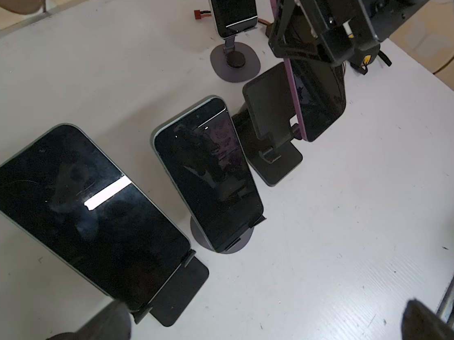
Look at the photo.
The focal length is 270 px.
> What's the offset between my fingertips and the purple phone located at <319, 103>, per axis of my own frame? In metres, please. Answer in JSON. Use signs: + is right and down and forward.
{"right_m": 0.057, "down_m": -0.010, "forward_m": 0.215}
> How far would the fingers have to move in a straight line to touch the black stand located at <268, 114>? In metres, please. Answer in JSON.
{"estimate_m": 0.254}
